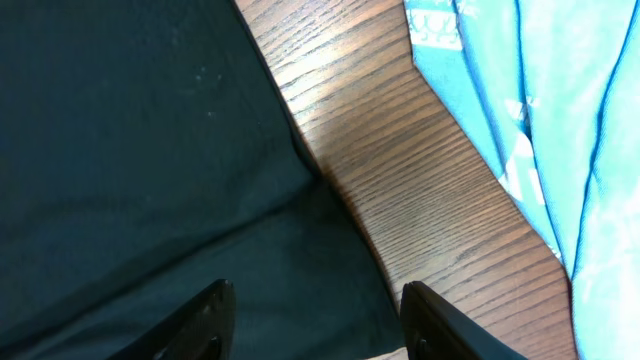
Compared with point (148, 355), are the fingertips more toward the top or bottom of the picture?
Top.
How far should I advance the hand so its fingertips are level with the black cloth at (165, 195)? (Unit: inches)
5.1 in.
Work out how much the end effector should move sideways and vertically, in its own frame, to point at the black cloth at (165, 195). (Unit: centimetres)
Left 10.7 cm, down 3.4 cm.
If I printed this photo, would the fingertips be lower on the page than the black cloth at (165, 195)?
Yes.
